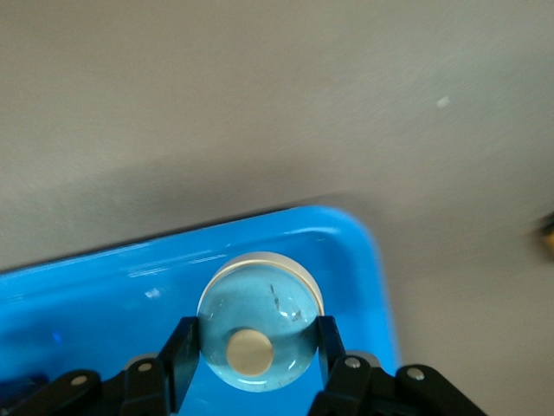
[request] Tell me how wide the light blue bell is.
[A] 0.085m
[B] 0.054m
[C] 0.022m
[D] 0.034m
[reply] B
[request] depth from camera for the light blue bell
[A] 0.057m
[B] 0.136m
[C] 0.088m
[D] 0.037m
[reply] B
